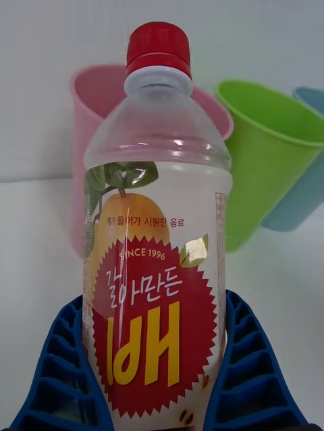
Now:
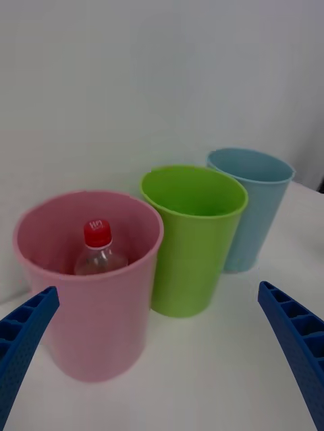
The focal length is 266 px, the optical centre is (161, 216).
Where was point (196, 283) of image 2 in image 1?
[245, 206]
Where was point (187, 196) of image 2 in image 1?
[264, 115]
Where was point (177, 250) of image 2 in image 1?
[242, 158]
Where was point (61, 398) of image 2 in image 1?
[80, 266]
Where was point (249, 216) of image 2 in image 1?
out of view
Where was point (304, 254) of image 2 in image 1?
out of view
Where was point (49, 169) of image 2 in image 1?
[129, 26]
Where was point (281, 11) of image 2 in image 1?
out of view
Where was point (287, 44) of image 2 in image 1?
out of view
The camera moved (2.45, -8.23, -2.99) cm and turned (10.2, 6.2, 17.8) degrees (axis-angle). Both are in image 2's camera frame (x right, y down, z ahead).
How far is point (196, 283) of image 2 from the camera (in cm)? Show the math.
Same point in image 1: (245, 206)
Lens distortion: small
Corrected for the turn = (245, 206) rotated by (-10.2, -6.2, -17.8) degrees = (215, 232)
Shift in y = 232 − 283 = -51 px
Pixels from centre = 232 − 216 = 16 px
Depth = (focal length × move down − pixels from centre × move ahead) ÷ shift = (266 × (-8.23) − 16 × (-2.99)) ÷ (-51) = (-2189.18 − (-47.84)) ÷ (-51) = -2141.34 ÷ (-51) = 42.0 cm
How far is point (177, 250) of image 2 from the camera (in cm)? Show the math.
Same point in image 1: (242, 158)
Lens distortion: small
Corrected for the turn = (242, 158) rotated by (-10.2, -6.2, -17.8) degrees = (197, 190)
Shift in y = 190 − 250 = -60 px
Pixels from centre = 190 − 216 = -26 px
Depth = (focal length × move down − pixels from centre × move ahead) ÷ shift = (266 × (-8.23) − (-26) × (-2.99)) ÷ (-60) = (-2189.18 − 77.74) ÷ (-60) = -2266.92 ÷ (-60) = 37.8 cm
